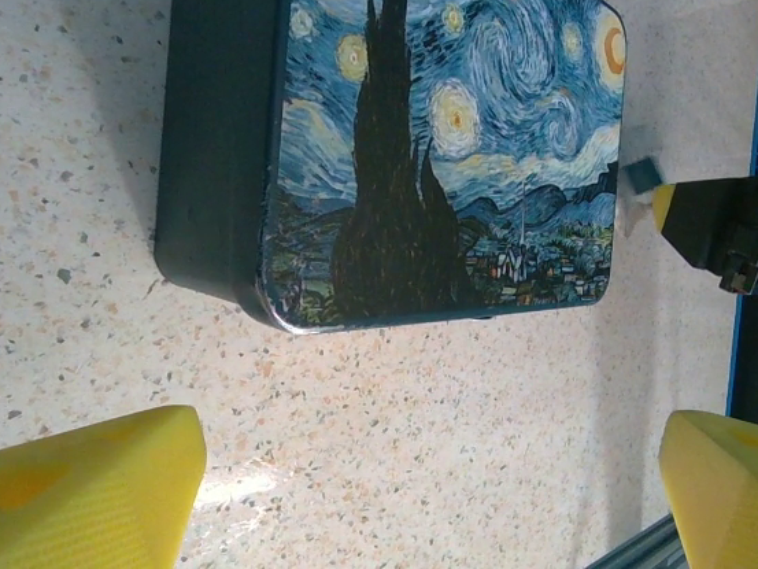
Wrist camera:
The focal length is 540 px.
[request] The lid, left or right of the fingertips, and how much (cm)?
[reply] right 0.3 cm
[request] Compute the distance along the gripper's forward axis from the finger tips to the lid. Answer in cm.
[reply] ~8.1 cm
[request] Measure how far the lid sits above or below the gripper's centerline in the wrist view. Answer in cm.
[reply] up 1.5 cm
